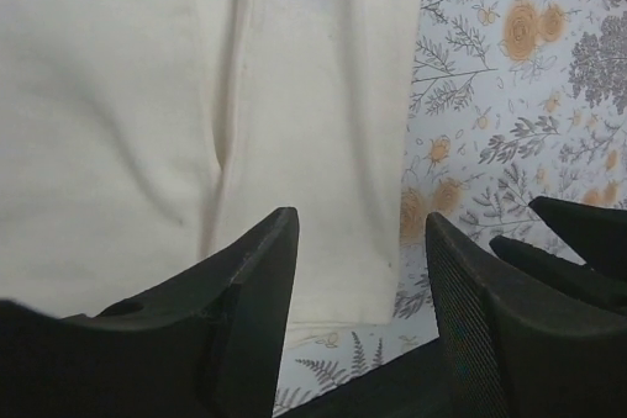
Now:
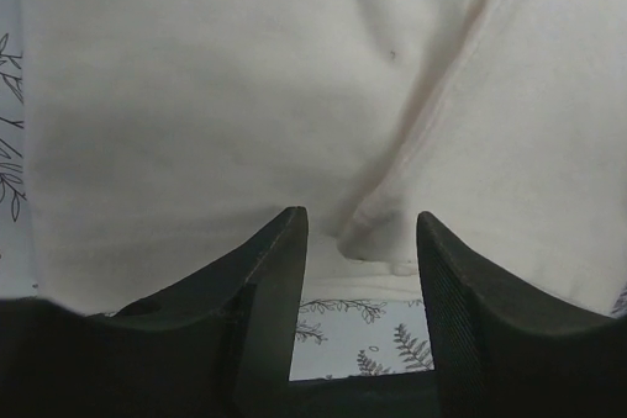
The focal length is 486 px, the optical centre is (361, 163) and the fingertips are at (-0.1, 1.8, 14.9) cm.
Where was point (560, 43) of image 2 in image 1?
[284, 177]
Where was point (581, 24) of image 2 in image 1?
[292, 161]
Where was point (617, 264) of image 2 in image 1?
[385, 287]
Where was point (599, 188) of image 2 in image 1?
[351, 246]
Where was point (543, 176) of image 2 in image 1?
[311, 253]
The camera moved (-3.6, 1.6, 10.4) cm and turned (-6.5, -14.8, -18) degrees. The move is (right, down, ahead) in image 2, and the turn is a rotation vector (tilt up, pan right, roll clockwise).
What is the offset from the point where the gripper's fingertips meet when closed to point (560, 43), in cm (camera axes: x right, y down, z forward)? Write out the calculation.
Same point in image 1: (284, 177)
Lens distortion: small
Corrected for the turn = (284, 177) rotated by (6.5, 14.8, 18) degrees = (416, 118)
Parallax in x = 416 - 560 = -144 px
Pixels from centre = 416 - 361 = 55 px
Depth = (focal length * move right - pixels from centre * move ahead) / parallax = (486 * (-3.6) - 55 * 10.4) / (-144) = (-1749.6 - 572) / (-144) = -2321.6 / (-144) = 16.1 cm
Right of the camera = (x - centre x) * depth / focal length = (560 - 361) * 16.1 / 486 = 6.6 cm
Down from the camera = (y - centre y) * depth / focal length = (43 - 163) * 16.1 / 486 = -4.0 cm
Offset = (right, down, depth) - fingertips = (6.6, -4.0, 16.1) - (-0.1, 1.8, 14.9) = (6.7, -5.8, 1.2) cm
Would closing now pinch that exact spot? no
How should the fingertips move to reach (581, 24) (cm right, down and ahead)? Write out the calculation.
Same point in image 1: (292, 161)
Lens distortion: small
Corrected for the turn = (292, 161) rotated by (6.5, 14.8, 18) degrees = (429, 105)
Parallax in x = 429 - 581 = -152 px
Pixels from centre = 429 - 361 = 68 px
Depth = (focal length * move right - pixels from centre * move ahead) / parallax = (486 * (-3.6) - 68 * 10.4) / (-152) = (-1749.6 - 707.2) / (-152) = -2456.8 / (-152) = 16.2 cm
Right of the camera = (x - centre x) * depth / focal length = (581 - 361) * 16.2 / 486 = 7.3 cm
Down from the camera = (y - centre y) * depth / focal length = (24 - 163) * 16.2 / 486 = -4.6 cm
Offset = (right, down, depth) - fingertips = (7.3, -4.6, 16.2) - (-0.1, 1.8, 14.9) = (7.4, -6.4, 1.3) cm
Would closing now pinch that exact spot? no
